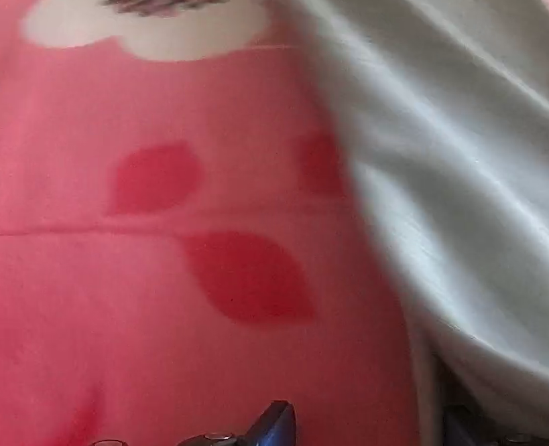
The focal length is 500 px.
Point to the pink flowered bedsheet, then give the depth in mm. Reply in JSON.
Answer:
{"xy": [31, 272], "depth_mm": 215}

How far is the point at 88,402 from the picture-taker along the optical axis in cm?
17.5

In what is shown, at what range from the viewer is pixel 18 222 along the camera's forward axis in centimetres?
23.5

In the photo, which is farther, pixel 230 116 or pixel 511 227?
pixel 230 116

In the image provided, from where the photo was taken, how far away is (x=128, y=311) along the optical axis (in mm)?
200

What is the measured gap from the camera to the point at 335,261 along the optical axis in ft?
0.699

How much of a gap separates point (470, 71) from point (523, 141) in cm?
5.0

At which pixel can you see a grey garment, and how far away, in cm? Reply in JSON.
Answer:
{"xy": [535, 178], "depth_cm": 22.1}

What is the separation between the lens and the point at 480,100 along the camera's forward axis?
0.246 m

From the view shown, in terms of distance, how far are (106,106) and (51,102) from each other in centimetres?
4.2

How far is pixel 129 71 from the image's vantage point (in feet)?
1.018

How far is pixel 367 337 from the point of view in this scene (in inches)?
7.45

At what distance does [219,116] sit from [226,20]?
0.115 m

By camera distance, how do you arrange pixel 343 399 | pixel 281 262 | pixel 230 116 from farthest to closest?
1. pixel 230 116
2. pixel 281 262
3. pixel 343 399

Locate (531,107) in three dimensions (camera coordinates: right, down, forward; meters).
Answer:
(0.135, -0.067, 0.244)

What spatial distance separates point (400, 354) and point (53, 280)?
15.4 cm

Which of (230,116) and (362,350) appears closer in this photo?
(362,350)

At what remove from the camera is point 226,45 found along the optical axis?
325mm

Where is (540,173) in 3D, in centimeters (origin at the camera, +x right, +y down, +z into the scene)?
(12.9, -2.8, 22.3)
